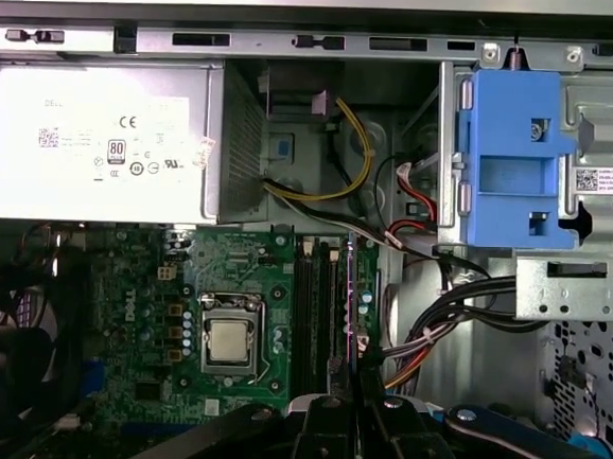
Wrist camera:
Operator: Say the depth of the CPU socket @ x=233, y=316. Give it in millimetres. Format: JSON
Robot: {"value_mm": 338}
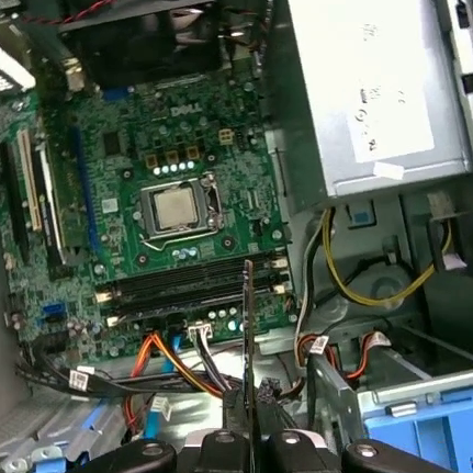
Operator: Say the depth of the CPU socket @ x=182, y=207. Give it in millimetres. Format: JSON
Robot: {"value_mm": 371}
